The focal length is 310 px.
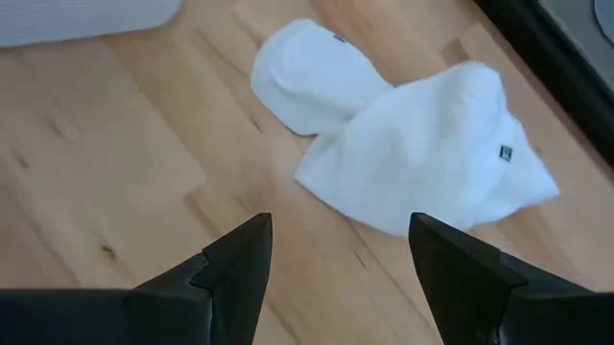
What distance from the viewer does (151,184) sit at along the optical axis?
0.20 meters

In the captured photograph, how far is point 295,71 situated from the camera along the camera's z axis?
21.2 cm

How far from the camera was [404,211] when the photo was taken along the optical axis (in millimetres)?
180

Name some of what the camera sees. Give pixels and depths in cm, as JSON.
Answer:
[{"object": "small white sock", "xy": [403, 144], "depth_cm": 17.8}]

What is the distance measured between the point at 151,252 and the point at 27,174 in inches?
3.64

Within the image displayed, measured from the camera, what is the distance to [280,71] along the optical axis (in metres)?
0.21

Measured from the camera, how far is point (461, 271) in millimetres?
73

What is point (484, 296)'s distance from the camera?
0.07 m

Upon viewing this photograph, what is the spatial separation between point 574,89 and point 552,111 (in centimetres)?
2.2

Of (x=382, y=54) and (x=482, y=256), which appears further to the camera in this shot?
(x=382, y=54)

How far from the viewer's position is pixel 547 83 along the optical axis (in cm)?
23.7

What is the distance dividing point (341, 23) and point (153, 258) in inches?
8.19

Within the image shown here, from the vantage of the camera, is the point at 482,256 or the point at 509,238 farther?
the point at 509,238

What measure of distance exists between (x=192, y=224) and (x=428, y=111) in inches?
6.41

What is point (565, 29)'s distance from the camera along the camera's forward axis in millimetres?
234

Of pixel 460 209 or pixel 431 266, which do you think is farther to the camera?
pixel 460 209

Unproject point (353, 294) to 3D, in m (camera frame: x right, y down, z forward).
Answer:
(0.029, 0.082, 0.209)

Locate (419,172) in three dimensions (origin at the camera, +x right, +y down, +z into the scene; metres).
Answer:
(0.062, -0.001, 0.175)
